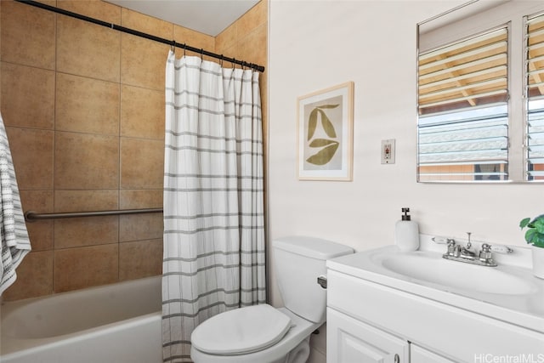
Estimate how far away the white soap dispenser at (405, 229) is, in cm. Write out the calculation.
Edge pixels: (407, 207), (407, 251)
True span ≈ 18.0 cm
Span in pixels = 251 - 207 = 44 px
Focal length ≈ 300 px
Distance = focal length · true span / span in pixels = 300 · 18.0 / 44 = 122.7 cm
